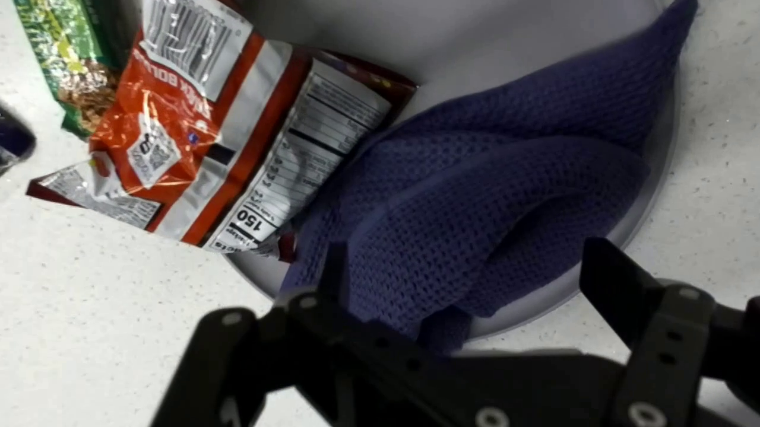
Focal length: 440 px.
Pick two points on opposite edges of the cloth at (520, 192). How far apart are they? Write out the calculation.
Physical size ≈ 10.1 cm
Edges: (455, 99), (573, 267)
Size in the image = √((573 − 455)² + (267 − 99)²) = 205 px
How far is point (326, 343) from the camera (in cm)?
9.8
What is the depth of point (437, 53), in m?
0.220
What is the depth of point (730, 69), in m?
0.219
